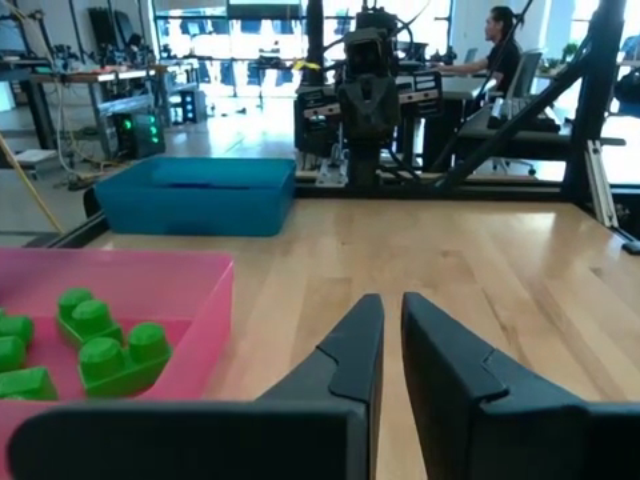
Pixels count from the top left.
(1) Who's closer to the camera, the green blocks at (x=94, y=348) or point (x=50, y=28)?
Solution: The green blocks at (x=94, y=348) is closer.
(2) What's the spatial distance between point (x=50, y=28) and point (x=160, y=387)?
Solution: Somewhere around 508.5 cm.
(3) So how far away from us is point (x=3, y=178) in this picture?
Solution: Around 403.6 cm.
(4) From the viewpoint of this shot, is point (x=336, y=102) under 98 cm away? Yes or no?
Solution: yes
